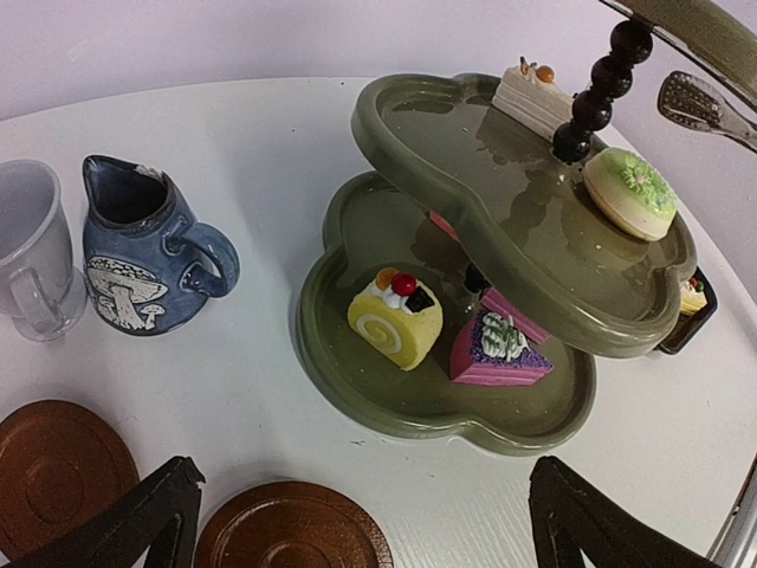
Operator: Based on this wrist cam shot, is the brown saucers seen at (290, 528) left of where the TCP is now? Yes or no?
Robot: yes
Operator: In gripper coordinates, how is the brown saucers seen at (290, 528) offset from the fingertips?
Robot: 4.2 centimetres to the left / 11.8 centimetres down / 5.1 centimetres forward
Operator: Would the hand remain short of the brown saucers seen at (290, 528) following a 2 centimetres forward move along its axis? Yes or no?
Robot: yes
